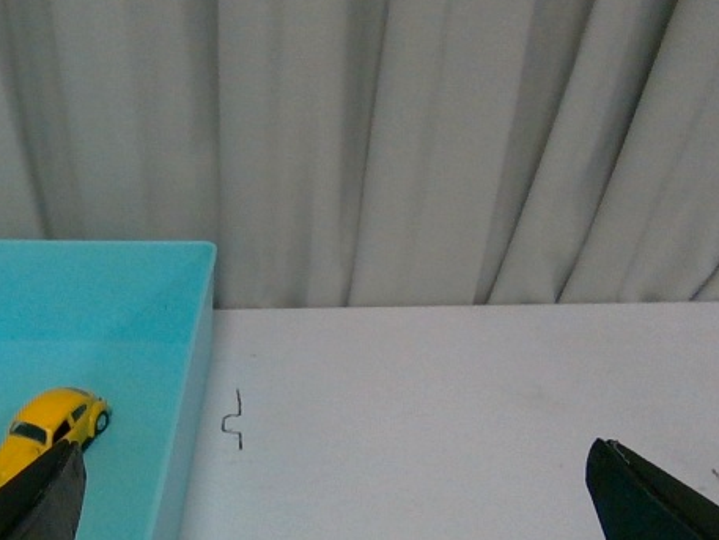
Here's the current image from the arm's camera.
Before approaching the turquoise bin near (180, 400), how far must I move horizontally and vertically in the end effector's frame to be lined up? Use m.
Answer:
The gripper should go 0.058 m left and 0.145 m down.
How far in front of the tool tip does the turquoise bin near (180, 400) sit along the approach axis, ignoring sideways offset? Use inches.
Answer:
Approximately 7.8 in.
